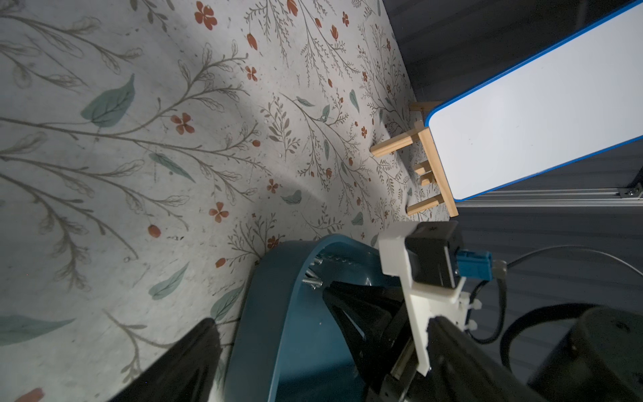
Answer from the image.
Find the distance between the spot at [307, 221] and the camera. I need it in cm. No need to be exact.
24

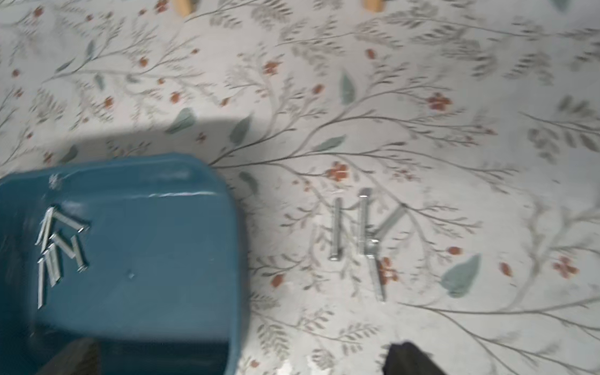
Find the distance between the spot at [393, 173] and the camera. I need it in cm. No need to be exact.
29

